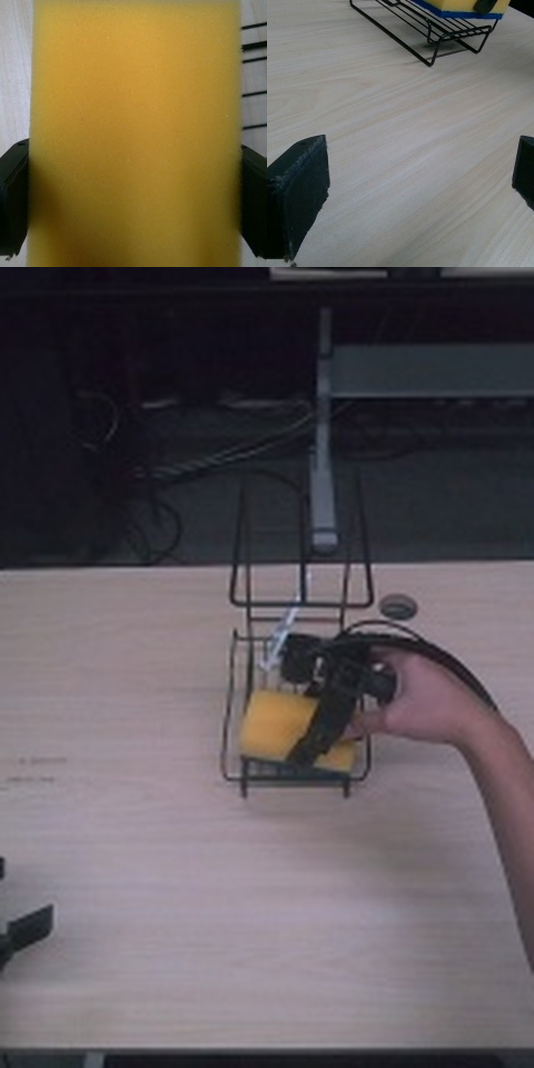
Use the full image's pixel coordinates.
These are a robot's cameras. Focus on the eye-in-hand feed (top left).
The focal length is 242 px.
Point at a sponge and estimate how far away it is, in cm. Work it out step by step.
Position in the image: (135, 133)
Endpoints: (31, 133), (239, 133)
Size in pixels = 239 - 31 = 208 px
Physical size ≈ 6.6 cm
Distance from the camera = focal length * physical size / size in pixels = 242 * 6.6 / 208 = 7.7 cm
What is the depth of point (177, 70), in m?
0.071
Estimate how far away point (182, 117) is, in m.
0.071
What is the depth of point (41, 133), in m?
0.074
